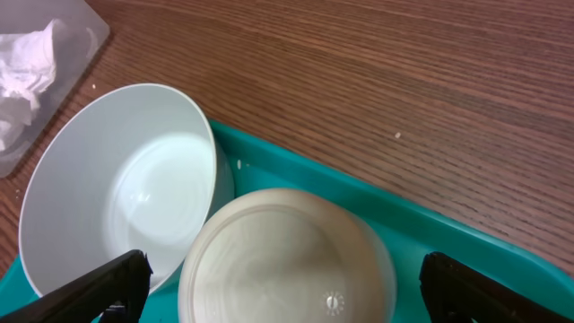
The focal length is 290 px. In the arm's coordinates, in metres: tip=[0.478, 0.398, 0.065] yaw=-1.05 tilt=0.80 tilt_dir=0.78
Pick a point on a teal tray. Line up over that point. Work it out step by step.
Teal tray: pixel (417, 232)
Going straight down, the gripper lands at: (283, 267)
Gap right in the picture: about 0.051 m
Gap up in the picture: about 0.015 m
Picture right, in the arm's axes = (cos(yaw), sin(yaw)) = (cos(-1.05), sin(-1.05)) = (0.498, -0.867)
Picture up, in the arm's axes = (-sin(yaw), cos(yaw)) = (0.867, 0.498)
Move = gap right * picture right + gap up * picture up = 0.051 * (0.498, -0.867) + 0.015 * (0.867, 0.498) = (0.038, -0.037) m
Target = tip + move = (0.478, 0.398) + (0.038, -0.037) = (0.516, 0.361) m
Length of the move = sqrt(0.038^2 + (-0.037)^2) = 0.053 m
Lined up already (within 0.02 m)? 0.053 >= 0.02, so no
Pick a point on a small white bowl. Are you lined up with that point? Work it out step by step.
Small white bowl: pixel (132, 179)
Going straight down, the gripper lands at: (283, 267)
Gap right in the picture: about -0.124 m
Gap up in the picture: about 0.054 m
Picture right, in the arm's axes = (cos(yaw), sin(yaw)) = (cos(-1.05), sin(-1.05)) = (0.498, -0.867)
Picture up, in the arm's axes = (-sin(yaw), cos(yaw)) = (0.867, 0.498)
Move = gap right * picture right + gap up * picture up = -0.124 * (0.498, -0.867) + 0.054 * (0.867, 0.498) = (-0.015, 0.134) m
Target = tip + move = (0.478, 0.398) + (-0.015, 0.134) = (0.463, 0.532) m
Length of the move = sqrt((-0.015)^2 + 0.134^2) = 0.135 m
Lined up (within 0.02 m)? 0.135 >= 0.02, so no
